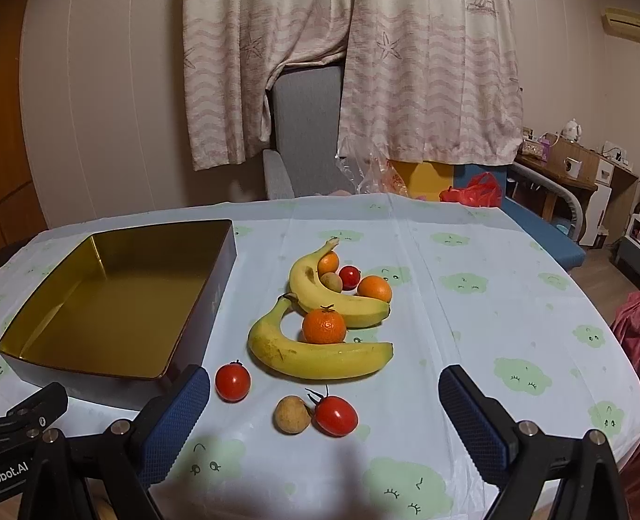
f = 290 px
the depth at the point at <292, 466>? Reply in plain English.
The distance between the lens and the point at <292, 466> is 0.162 metres.
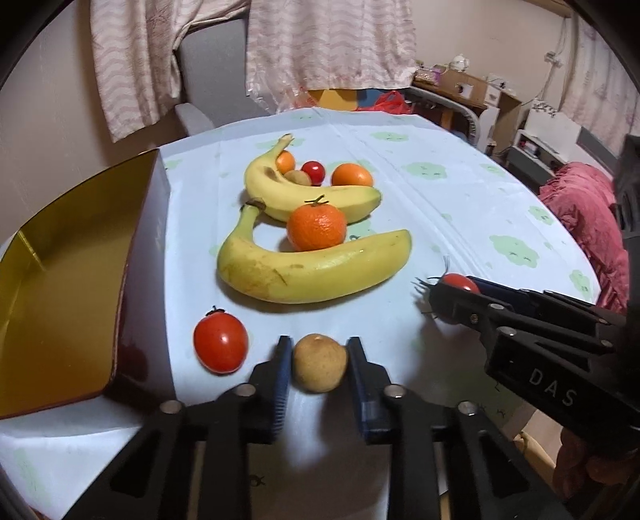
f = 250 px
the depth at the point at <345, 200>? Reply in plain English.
The distance between the lens and the point at <345, 200> is 0.182 metres.
